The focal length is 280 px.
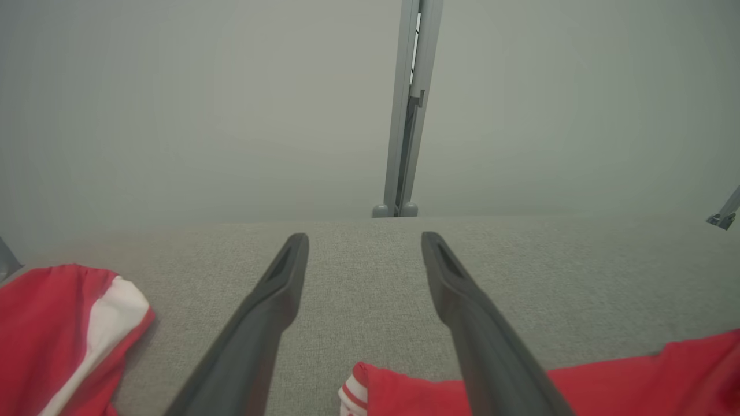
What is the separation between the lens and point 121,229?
668 millimetres

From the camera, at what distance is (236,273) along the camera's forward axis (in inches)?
11.43

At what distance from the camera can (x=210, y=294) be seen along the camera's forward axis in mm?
261

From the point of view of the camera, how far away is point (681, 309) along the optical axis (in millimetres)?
262

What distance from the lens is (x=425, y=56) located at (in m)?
0.56

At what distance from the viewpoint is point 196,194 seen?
64.5 centimetres

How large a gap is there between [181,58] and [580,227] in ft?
2.37

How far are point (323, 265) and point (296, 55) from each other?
413 mm

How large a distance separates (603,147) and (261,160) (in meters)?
0.81

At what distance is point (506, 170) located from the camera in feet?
2.29

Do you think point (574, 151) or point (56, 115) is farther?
point (574, 151)

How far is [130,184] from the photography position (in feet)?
2.02

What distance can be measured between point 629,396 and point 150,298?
0.38 meters

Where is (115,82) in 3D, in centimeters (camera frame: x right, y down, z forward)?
(-47.3, -22.1, 51.3)

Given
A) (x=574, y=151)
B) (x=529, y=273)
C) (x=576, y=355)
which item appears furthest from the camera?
(x=574, y=151)

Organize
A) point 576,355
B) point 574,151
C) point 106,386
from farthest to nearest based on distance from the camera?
1. point 574,151
2. point 576,355
3. point 106,386

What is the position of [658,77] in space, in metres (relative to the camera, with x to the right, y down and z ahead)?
(0.645, -0.277, 0.603)

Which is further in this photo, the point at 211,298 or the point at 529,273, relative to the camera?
the point at 529,273

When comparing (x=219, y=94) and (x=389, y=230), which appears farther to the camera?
(x=219, y=94)

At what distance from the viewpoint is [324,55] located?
0.53 meters

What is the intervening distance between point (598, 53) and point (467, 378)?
76.4cm

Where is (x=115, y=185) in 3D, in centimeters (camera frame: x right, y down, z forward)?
(-55.9, -3.4, 61.5)

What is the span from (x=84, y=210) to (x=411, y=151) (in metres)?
0.77
